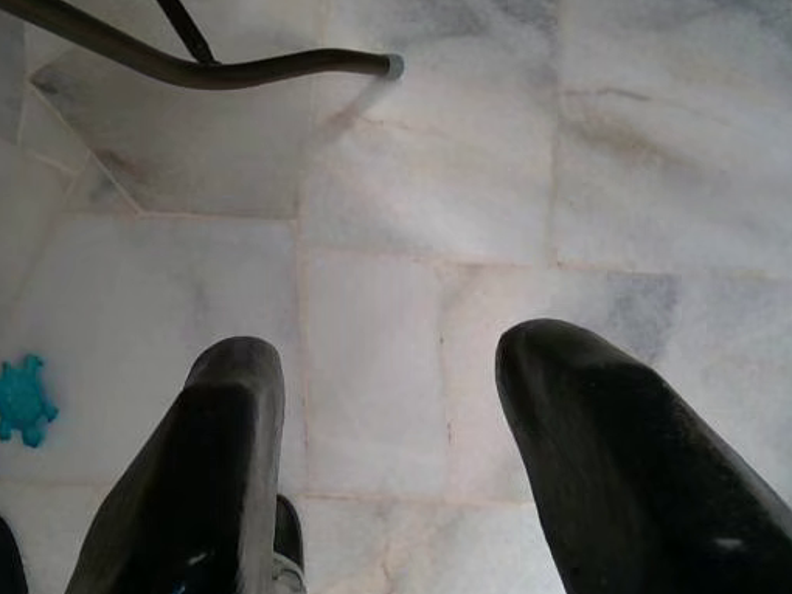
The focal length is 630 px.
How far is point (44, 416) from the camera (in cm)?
64.2
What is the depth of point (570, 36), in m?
0.718
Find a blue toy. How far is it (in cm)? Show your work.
Pixel: (16, 402)
Edges: (5, 363), (33, 447)
Span in the image = √((33 − 5)² + (447 − 363)²) = 89 px
Actual span ≈ 9.2 cm
Distance from the camera = focal length × actual span ÷ span in the image = 630 × 9.2 ÷ 89 = 65.1 cm
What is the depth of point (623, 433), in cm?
6.5
